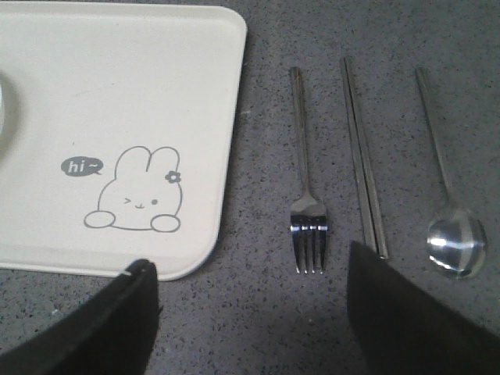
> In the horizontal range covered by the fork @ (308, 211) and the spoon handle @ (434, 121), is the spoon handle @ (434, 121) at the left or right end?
Right
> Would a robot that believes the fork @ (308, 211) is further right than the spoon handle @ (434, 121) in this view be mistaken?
Yes
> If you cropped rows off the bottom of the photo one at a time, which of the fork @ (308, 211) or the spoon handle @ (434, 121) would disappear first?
The fork
